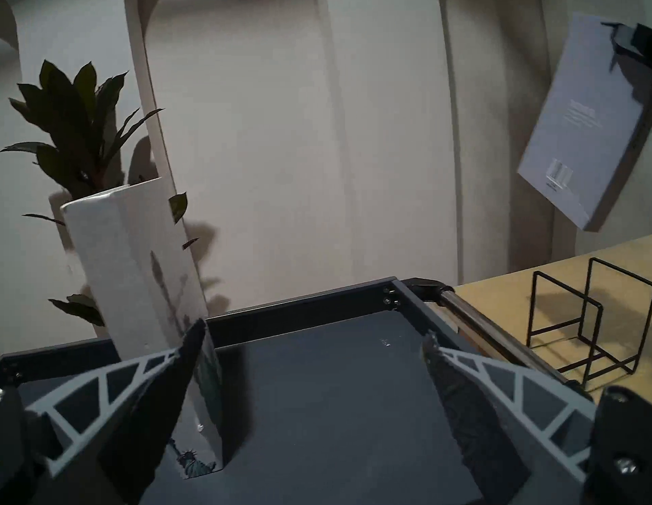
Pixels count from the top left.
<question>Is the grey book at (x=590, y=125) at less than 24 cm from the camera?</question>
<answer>No.</answer>
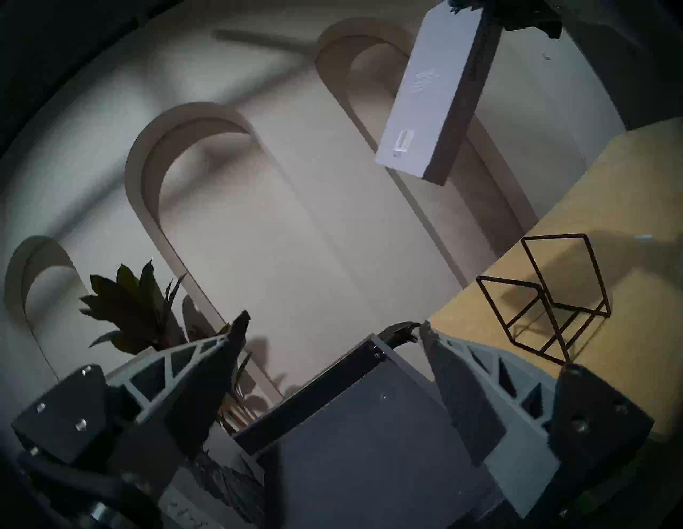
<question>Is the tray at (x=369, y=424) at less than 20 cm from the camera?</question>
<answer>No.</answer>
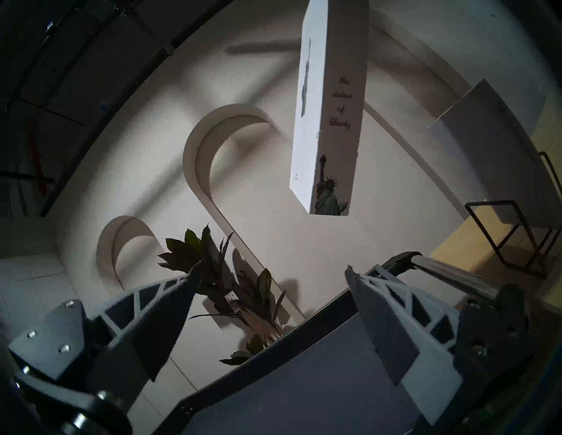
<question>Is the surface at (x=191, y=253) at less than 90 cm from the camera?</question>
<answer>No.</answer>
